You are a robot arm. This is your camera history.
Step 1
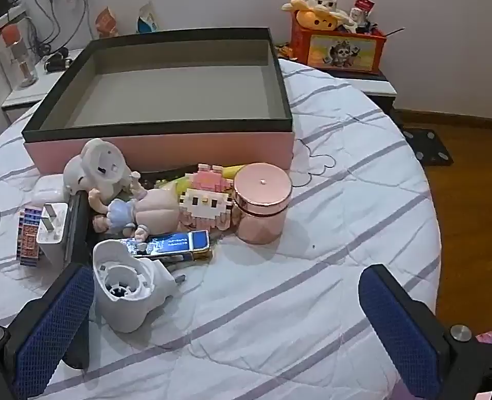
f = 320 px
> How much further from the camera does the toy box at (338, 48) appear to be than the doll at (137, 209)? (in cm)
75 cm.
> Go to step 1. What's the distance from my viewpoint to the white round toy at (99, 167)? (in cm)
25 cm.
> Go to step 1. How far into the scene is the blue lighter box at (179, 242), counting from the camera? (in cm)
25 cm.
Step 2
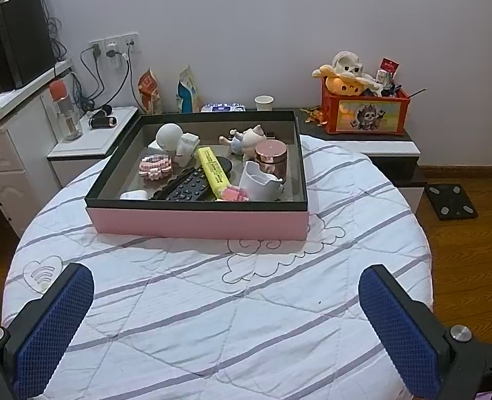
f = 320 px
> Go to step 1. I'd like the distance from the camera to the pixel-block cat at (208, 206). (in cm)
26 cm.
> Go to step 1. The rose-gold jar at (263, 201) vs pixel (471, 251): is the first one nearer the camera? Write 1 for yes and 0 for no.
1
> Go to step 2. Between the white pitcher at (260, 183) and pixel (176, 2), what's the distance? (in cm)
107 cm.
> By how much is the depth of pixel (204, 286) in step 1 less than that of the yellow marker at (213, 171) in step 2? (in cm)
20 cm.
